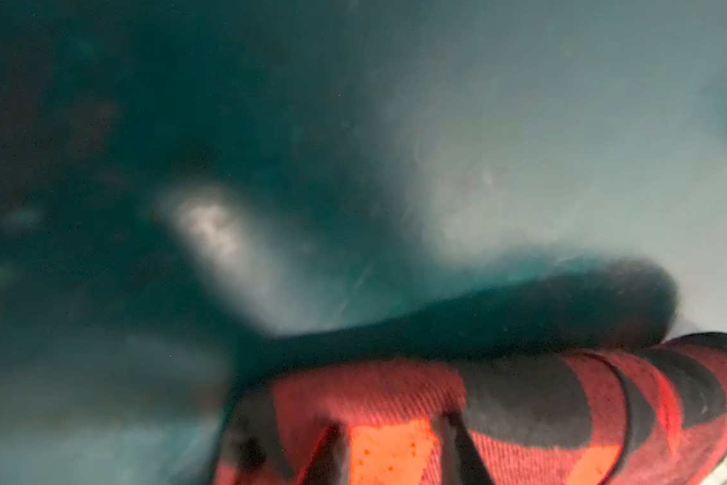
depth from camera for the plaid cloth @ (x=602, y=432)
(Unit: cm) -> about 12.4 cm
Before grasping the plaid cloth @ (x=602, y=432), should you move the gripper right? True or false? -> true
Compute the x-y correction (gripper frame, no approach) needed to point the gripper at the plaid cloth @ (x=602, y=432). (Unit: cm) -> right: 6.1 cm / down: 2.2 cm
